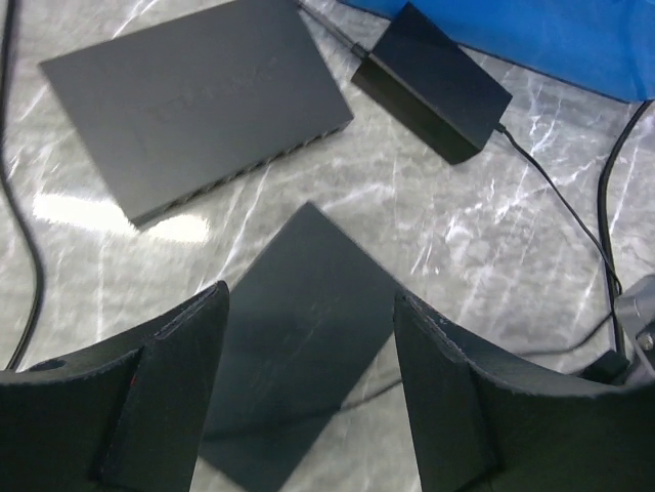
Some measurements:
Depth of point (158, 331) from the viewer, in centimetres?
9.7
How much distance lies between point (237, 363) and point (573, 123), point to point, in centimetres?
35.3
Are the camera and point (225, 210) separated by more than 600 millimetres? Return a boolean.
False
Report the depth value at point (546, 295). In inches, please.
13.2
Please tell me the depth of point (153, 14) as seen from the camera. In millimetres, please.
261
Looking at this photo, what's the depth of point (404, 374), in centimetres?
13.2
